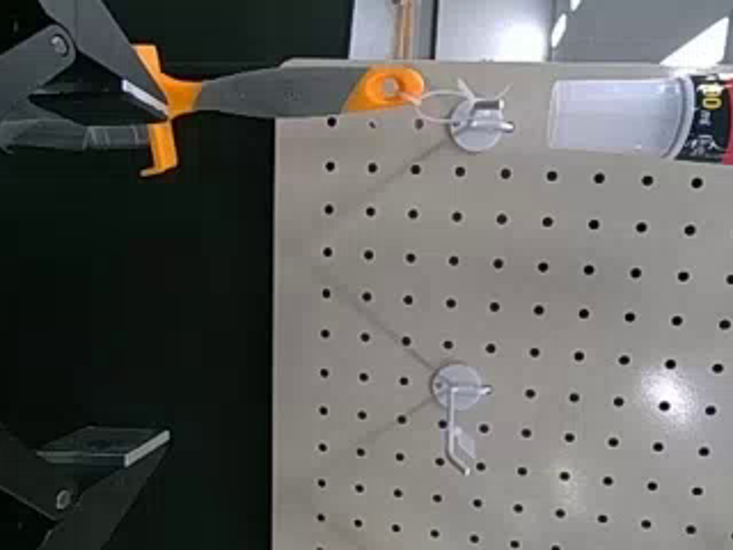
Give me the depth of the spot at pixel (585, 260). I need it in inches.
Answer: 12.2
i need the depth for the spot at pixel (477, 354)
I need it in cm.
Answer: 33.2
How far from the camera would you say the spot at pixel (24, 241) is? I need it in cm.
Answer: 40.9
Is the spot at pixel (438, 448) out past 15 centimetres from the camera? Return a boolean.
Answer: true
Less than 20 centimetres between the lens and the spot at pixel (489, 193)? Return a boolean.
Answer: false
